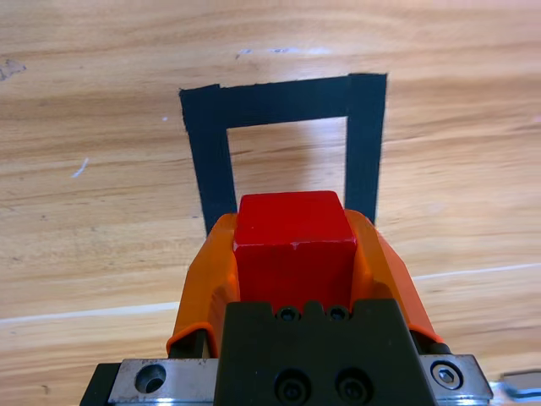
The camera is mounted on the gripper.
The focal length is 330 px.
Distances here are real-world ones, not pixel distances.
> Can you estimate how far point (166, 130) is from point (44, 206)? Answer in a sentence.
In the real scene, point (44, 206) and point (166, 130) are separated by 8.3 centimeters, point to point.
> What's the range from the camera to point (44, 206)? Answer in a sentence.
From where the picture was taken, point (44, 206) is about 18.2 centimeters away.
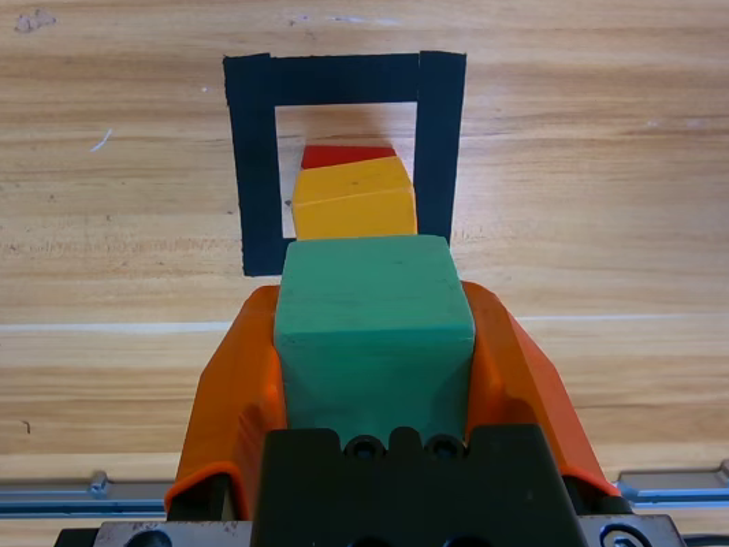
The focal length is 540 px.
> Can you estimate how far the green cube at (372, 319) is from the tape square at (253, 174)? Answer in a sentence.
In the real scene, the tape square at (253, 174) and the green cube at (372, 319) are separated by 15.4 centimeters, point to point.
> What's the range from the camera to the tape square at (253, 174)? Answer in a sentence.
From where the picture was taken, the tape square at (253, 174) is about 24.6 centimeters away.
